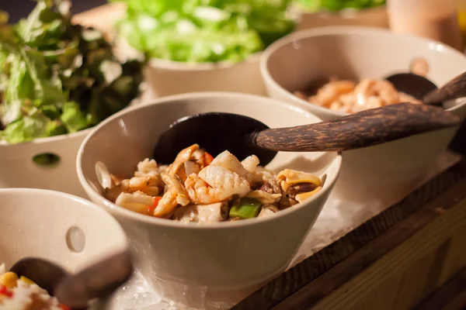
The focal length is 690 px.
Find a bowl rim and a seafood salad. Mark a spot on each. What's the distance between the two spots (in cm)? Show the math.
Bowl rim: at (195, 226), depth ≈ 42.6 cm
Seafood salad: at (210, 187), depth ≈ 48.0 cm
Difference across the image ≈ 2.3 cm
Depth difference = 48.0 − 42.6 = 5.4 cm
Total distance = √(difference across the image² + depth difference²) = √(2.3² + 5.4²) = 5.9 cm
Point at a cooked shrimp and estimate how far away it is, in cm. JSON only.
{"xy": [215, 185], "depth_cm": 47.2}
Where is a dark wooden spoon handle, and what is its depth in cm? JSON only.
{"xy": [358, 129], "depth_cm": 45.8}
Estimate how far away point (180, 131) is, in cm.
55.0
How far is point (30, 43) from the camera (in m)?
0.623
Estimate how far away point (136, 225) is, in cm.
43.8
